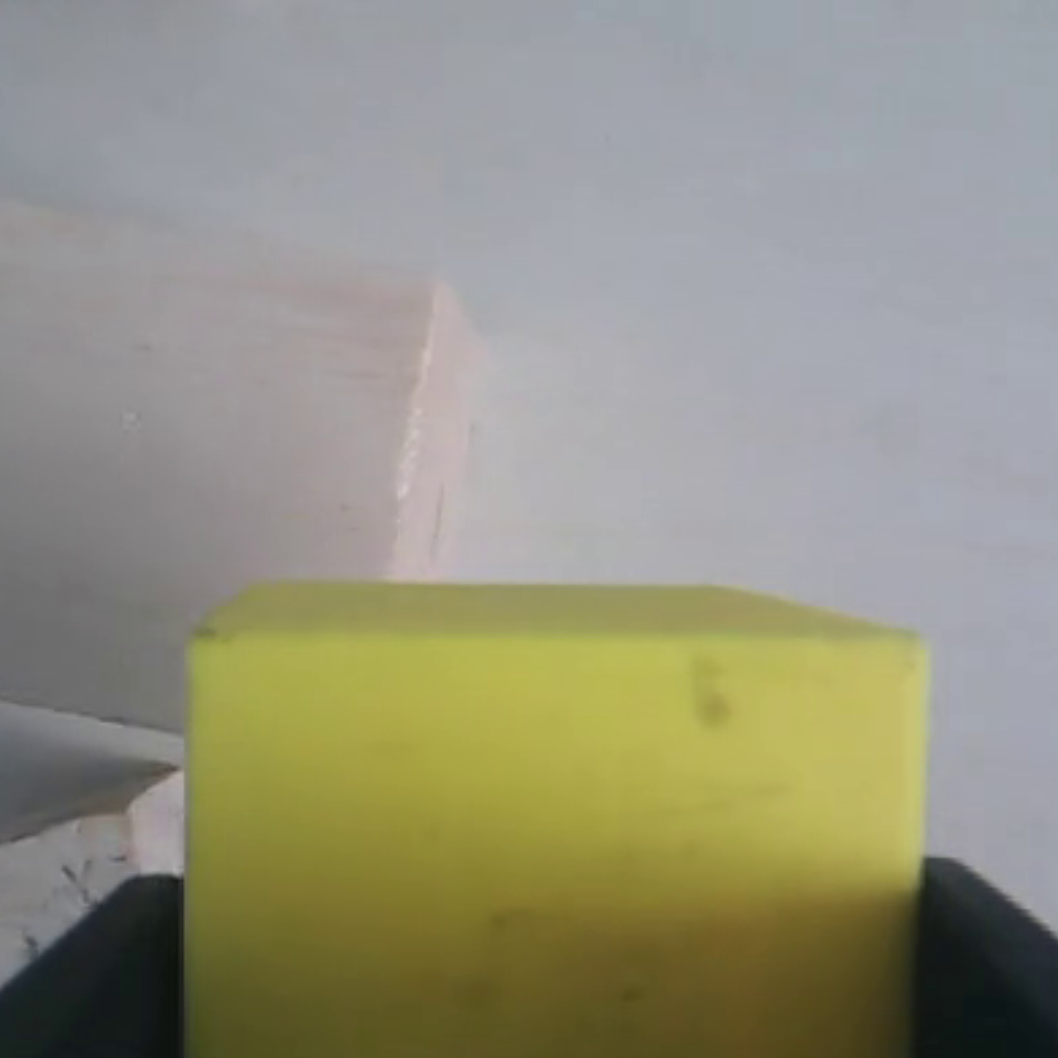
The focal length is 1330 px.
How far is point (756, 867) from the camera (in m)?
0.099
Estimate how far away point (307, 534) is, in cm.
20.8
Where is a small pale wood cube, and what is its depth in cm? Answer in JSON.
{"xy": [28, 886], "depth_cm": 25.9}
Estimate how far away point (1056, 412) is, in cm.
27.8
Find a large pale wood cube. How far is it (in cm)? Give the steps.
Pixel: (166, 418)
Edge pixels: (147, 724), (212, 236)
Size in pixels = sqrt((212 - 147)^2 + (724 - 236)^2) = 492 px
Actual size: about 7.7 cm
Distance from the camera = focal length * actual size / size in pixels = 1330 * 7.7 / 492 = 20.8 cm
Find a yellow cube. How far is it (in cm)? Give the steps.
Pixel: (558, 864)
Edge pixels: (187, 940), (910, 948)
Size in pixels = sqrt((910 - 187)^2 + (948 - 940)^2) = 723 px
Actual size: about 5.3 cm
Distance from the camera = focal length * actual size / size in pixels = 1330 * 5.3 / 723 = 9.7 cm
